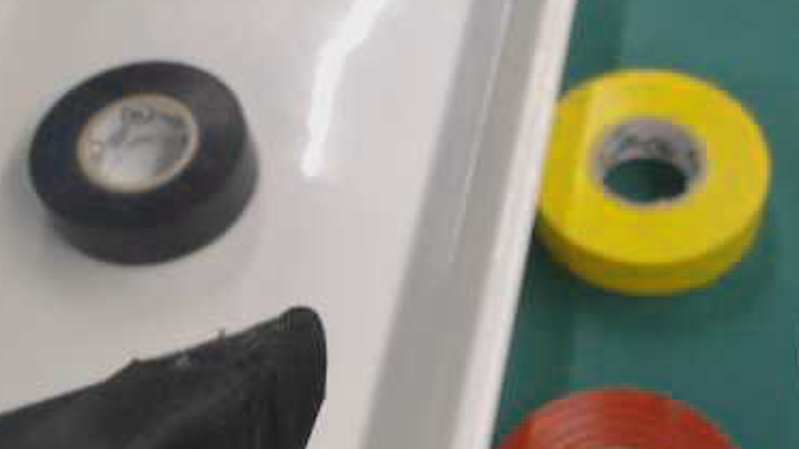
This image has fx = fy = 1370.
From the image, the width of the black tape roll at (x=142, y=157) is estimated at 6 cm.
The black tape roll at (x=142, y=157) lies at roughly 42 cm from the camera.
